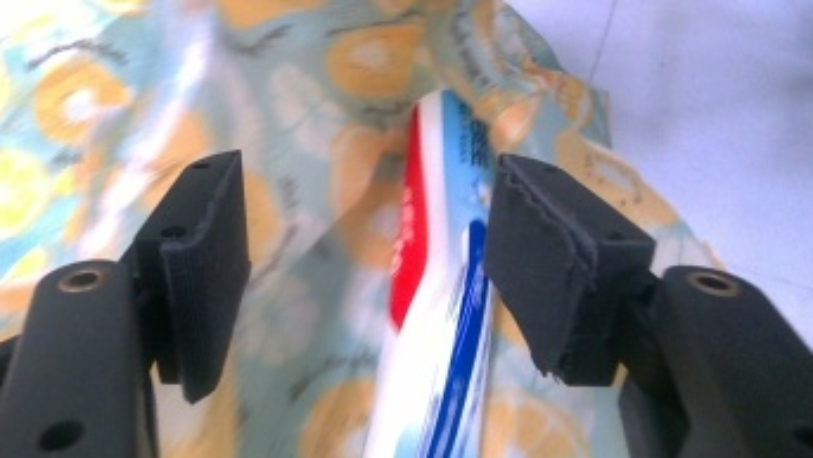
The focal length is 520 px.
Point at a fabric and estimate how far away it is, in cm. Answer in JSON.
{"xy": [1, 181], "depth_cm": 25.2}
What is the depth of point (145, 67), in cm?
25.8
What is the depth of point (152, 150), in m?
0.258
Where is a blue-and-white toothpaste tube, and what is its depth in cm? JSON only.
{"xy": [423, 440], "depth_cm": 16.2}
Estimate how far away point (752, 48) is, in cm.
26.3
